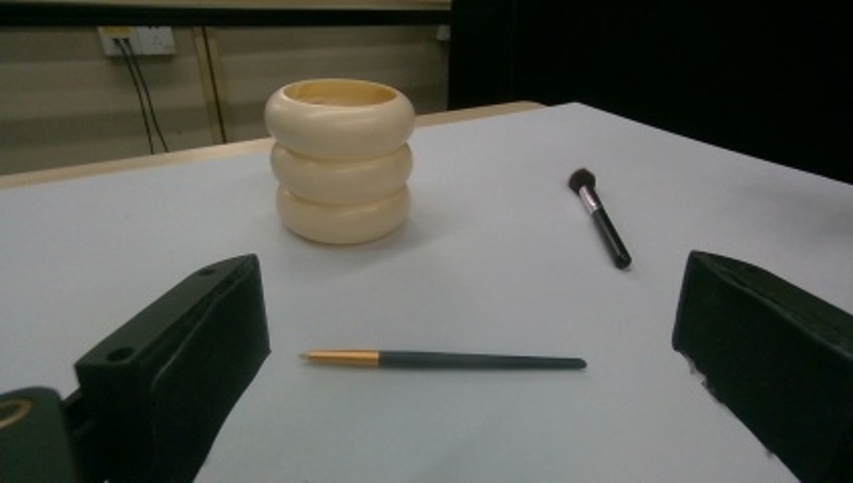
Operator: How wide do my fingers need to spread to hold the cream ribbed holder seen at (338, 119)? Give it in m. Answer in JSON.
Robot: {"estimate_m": 0.097}
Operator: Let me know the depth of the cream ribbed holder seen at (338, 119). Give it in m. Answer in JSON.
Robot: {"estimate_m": 0.269}
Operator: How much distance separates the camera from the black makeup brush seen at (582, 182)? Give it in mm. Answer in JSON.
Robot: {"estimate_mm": 419}
